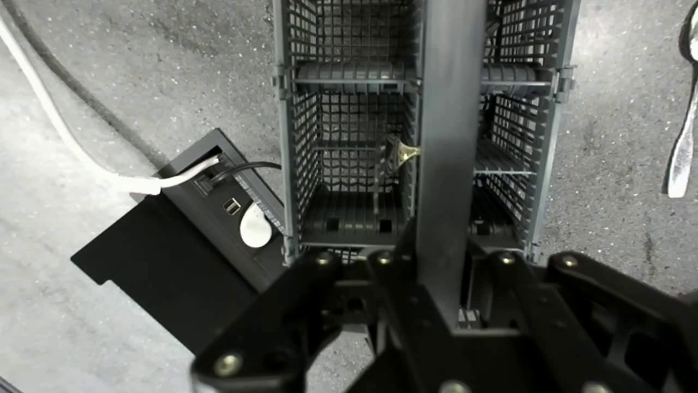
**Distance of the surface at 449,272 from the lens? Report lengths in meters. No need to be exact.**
It's about 0.13m away.

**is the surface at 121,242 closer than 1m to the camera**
yep

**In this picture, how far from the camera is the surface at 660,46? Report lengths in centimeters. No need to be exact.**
Roughly 31cm from the viewpoint.

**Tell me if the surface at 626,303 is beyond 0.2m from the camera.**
nope

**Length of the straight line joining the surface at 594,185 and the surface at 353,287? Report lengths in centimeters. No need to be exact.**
It's about 34cm.

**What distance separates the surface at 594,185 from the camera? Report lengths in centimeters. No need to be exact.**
I'd estimate 37cm.

